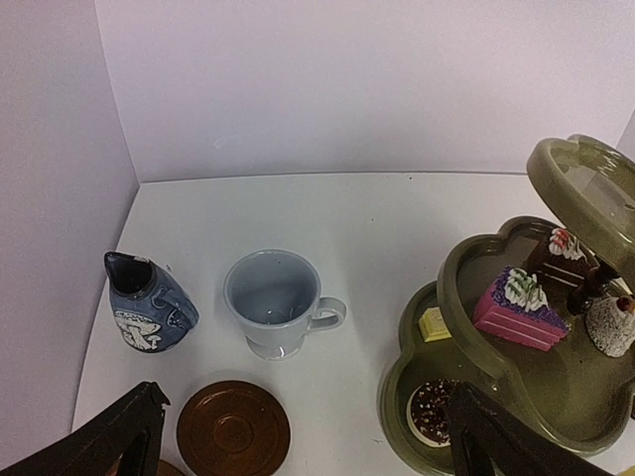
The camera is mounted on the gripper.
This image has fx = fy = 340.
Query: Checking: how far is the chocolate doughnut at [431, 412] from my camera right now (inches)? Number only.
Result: 11
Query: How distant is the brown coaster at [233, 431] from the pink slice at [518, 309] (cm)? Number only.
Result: 27
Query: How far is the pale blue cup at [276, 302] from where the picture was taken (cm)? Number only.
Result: 35
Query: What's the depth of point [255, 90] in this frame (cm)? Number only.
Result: 48
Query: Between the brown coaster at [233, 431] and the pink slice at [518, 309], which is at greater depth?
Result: brown coaster
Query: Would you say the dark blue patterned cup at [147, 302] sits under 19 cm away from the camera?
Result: No.
